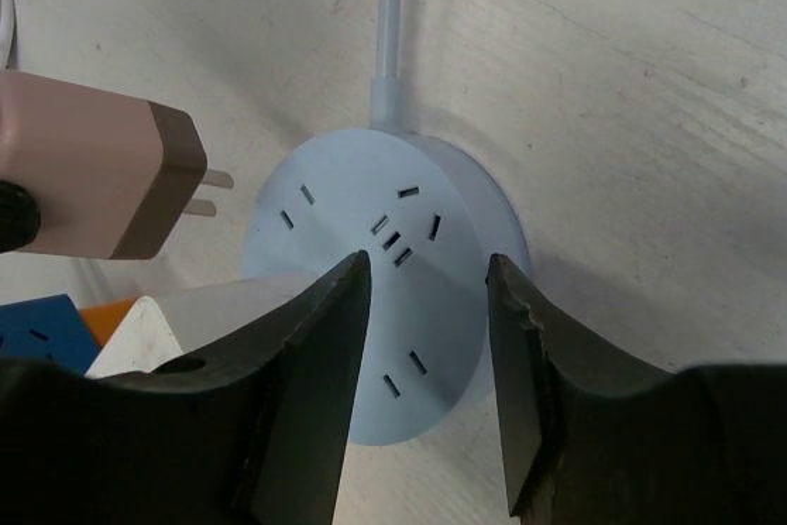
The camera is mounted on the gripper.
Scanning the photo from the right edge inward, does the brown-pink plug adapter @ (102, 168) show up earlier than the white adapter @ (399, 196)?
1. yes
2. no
2
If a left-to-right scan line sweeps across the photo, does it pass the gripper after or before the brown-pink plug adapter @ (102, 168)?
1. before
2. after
2
